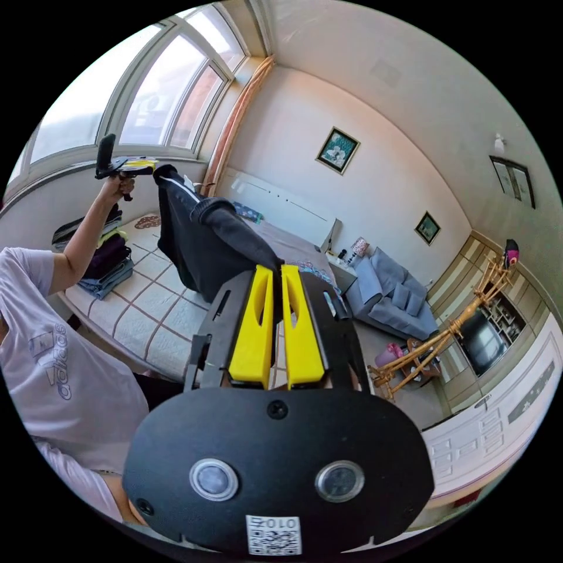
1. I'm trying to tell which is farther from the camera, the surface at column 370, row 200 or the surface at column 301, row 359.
surface at column 370, row 200
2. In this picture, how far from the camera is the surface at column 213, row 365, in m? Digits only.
0.06
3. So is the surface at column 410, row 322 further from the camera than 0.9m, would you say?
Yep.
